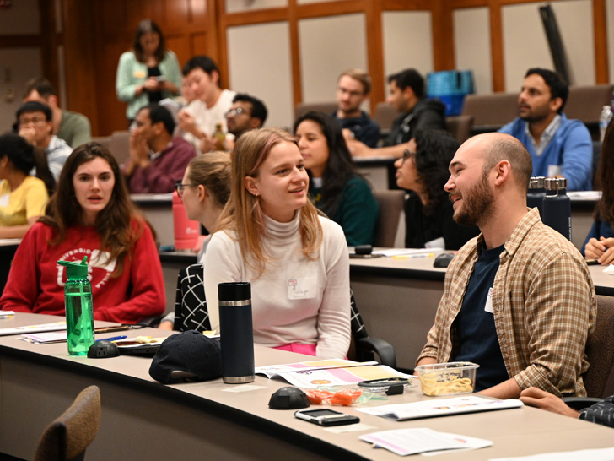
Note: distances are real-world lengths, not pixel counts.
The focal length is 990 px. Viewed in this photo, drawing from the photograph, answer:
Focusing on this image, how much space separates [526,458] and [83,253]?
8.25ft

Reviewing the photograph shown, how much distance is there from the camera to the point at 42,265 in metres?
3.80

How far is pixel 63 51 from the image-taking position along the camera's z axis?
452 inches

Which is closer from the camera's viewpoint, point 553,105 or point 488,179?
point 488,179

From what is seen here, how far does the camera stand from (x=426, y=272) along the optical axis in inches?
144

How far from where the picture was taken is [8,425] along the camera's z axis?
3.00 metres

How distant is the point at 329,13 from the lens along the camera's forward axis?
9.31 metres

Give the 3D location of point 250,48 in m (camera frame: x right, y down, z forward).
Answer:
(-0.57, -1.81, 9.85)

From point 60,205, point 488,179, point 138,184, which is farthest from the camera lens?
point 138,184

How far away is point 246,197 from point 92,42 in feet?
29.8

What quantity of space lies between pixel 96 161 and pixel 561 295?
2.05m

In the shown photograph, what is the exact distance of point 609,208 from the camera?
363cm

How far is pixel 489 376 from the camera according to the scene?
8.27 ft

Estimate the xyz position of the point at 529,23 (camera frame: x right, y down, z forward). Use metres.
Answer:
(1.98, -1.85, 8.68)

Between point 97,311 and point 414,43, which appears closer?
point 97,311

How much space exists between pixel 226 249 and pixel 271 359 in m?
0.50

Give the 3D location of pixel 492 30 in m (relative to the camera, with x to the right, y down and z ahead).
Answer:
(1.69, -1.82, 8.87)

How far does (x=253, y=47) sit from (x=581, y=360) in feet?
25.8

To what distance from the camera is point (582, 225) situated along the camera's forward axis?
4.75 meters

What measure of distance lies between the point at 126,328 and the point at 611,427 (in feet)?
5.60

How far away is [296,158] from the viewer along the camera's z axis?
2.96 m

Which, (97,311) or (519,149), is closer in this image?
(519,149)

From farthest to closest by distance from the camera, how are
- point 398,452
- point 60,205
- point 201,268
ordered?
1. point 60,205
2. point 201,268
3. point 398,452
